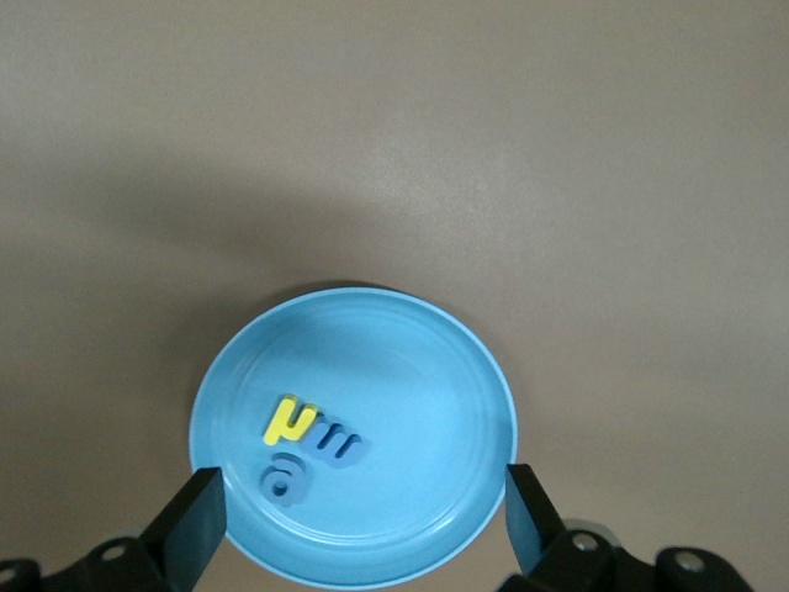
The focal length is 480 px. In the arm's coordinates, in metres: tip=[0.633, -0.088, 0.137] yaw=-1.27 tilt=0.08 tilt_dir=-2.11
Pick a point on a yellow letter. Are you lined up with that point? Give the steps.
Yellow letter: pixel (280, 428)
Spot straight below the gripper: (365, 355)
Error right in the picture ≈ -0.053 m
Error up in the picture ≈ -0.043 m
Picture right, in the arm's axes = (cos(yaw), sin(yaw)) = (cos(-1.27), sin(-1.27)) = (0.296, -0.955)
Picture up, in the arm's axes = (-sin(yaw), cos(yaw)) = (0.955, 0.296)
Move = error right × picture right + error up × picture up = -0.053 × (0.296, -0.955) + (-0.043) × (0.955, 0.296) = (-0.057, 0.038) m
New position = tip + move = (0.633, -0.088) + (-0.057, 0.038) = (0.576, -0.050) m
Distance to move = √((-0.057)² + 0.038²) = 0.069 m
Lined up (within 0.02 m)? 0.069 ≥ 0.02, so no
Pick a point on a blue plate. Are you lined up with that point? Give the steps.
Blue plate: pixel (385, 481)
Spot straight below the gripper: (365, 355)
Error right in the picture ≈ 0.011 m
Error up in the picture ≈ -0.087 m
Picture right, in the arm's axes = (cos(yaw), sin(yaw)) = (cos(-1.27), sin(-1.27)) = (0.296, -0.955)
Picture up, in the arm's axes = (-sin(yaw), cos(yaw)) = (0.955, 0.296)
Move = error right × picture right + error up × picture up = 0.011 × (0.296, -0.955) + (-0.087) × (0.955, 0.296) = (-0.080, -0.036) m
New position = tip + move = (0.633, -0.088) + (-0.080, -0.036) = (0.553, -0.124) m
Distance to move = √((-0.080)² + (-0.036)²) = 0.088 m
Lined up (within 0.02 m)? 0.088 ≥ 0.02, so no
